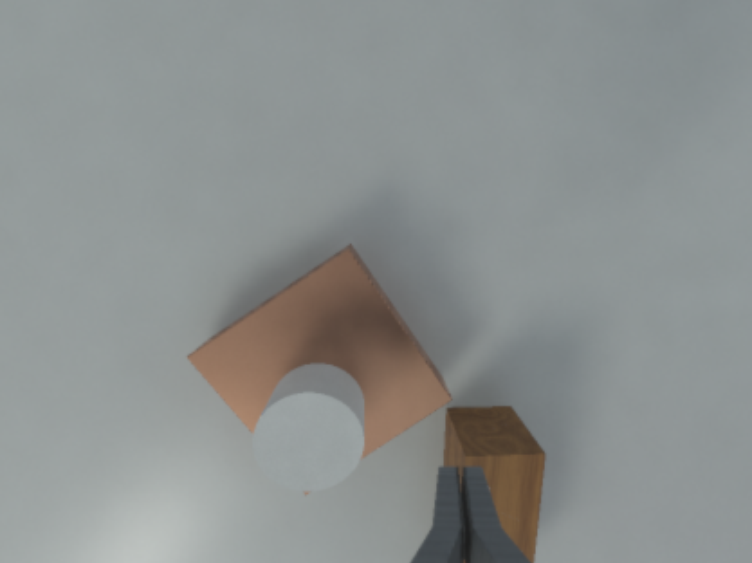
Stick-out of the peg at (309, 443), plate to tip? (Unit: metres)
0.03
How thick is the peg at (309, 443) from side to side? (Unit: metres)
0.04
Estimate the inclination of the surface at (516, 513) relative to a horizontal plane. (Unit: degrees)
0
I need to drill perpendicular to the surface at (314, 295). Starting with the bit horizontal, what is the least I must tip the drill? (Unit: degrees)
90
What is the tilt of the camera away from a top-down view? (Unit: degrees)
10
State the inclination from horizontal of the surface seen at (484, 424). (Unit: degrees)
90
